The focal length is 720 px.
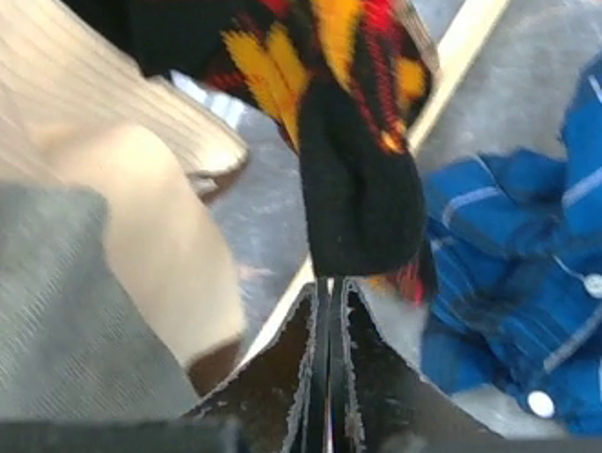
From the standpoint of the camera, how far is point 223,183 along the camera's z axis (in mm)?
371

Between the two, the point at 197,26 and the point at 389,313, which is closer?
the point at 197,26

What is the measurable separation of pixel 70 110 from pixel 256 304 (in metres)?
0.26

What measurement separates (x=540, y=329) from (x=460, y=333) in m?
0.06

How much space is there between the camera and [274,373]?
95mm

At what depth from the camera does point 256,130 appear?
22.09 inches

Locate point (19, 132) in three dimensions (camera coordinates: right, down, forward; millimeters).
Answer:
(-79, -26, 204)

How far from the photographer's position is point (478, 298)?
1.336ft

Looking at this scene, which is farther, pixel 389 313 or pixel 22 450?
pixel 389 313

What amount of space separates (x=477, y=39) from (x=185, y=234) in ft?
1.13

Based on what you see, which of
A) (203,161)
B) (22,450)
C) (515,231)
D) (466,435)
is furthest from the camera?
(515,231)

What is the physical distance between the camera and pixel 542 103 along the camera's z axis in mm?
499

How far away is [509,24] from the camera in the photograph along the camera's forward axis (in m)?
0.53

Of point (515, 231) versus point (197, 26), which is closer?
point (197, 26)

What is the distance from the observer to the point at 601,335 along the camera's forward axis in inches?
14.87

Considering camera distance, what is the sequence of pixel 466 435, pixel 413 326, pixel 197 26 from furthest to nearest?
1. pixel 413 326
2. pixel 197 26
3. pixel 466 435

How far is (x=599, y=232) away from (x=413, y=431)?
0.32 metres

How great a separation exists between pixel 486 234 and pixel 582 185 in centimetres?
6.6

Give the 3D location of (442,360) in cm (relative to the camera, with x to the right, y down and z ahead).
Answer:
(8.5, 8.0, 42.8)

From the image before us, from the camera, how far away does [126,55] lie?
276 mm

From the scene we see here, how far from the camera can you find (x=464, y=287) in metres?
0.41

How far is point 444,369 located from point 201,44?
0.842 ft

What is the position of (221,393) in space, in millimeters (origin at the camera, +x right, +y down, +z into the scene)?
(-10, 21, 90)
